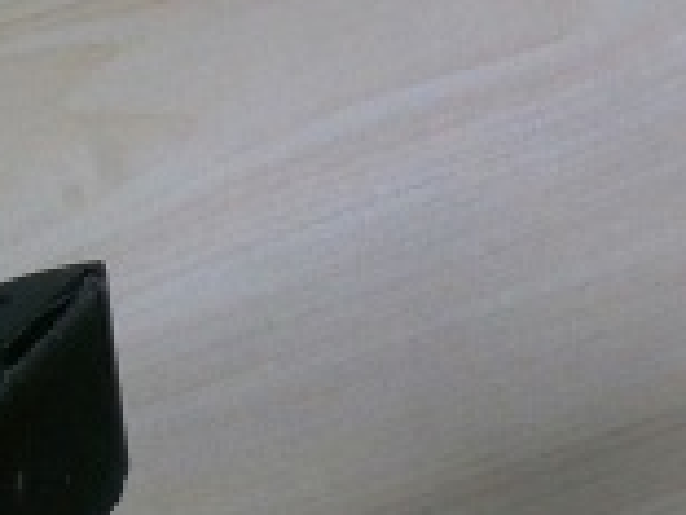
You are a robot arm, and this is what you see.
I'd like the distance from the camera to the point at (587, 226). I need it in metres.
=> 0.162 metres.
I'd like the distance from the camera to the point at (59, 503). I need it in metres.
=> 0.085 metres.
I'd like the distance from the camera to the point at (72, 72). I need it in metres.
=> 0.195 metres.
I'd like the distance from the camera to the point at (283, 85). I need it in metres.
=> 0.184 metres.
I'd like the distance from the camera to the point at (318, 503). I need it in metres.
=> 0.159 metres.
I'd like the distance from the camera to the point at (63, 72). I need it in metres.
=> 0.195 metres.
